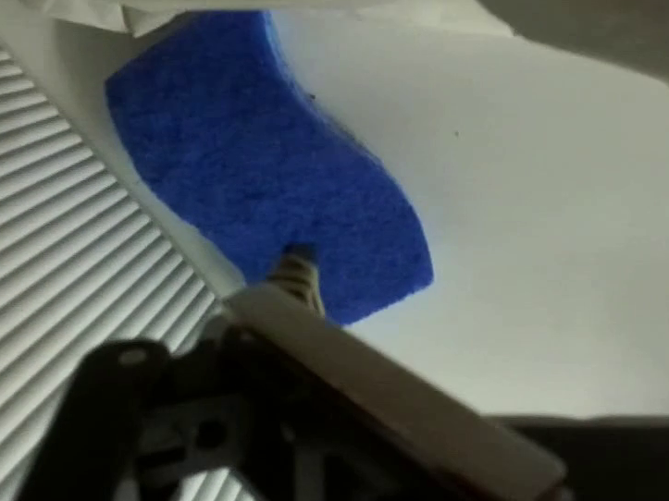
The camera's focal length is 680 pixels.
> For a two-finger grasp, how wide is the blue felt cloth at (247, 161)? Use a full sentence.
The width across the blue felt cloth at (247, 161) works out to 58 millimeters.
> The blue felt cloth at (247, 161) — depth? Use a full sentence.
The blue felt cloth at (247, 161) has a depth from the camera of 222 millimeters.
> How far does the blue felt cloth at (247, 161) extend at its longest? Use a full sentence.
The span of the blue felt cloth at (247, 161) along its longest direction is 114 millimeters.
